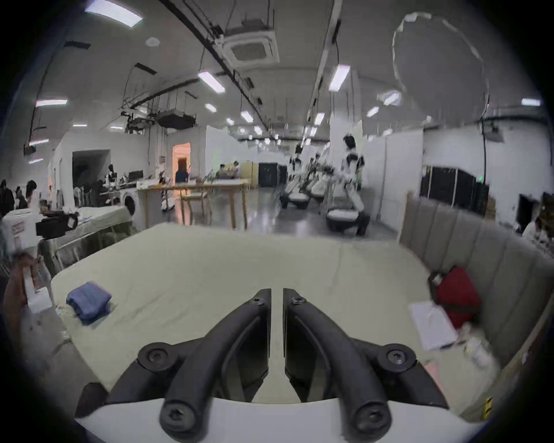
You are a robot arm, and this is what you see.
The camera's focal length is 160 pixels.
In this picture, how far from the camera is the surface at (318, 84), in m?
4.28
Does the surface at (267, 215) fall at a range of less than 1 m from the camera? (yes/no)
No
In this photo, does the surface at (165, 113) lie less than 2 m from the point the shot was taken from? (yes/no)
No
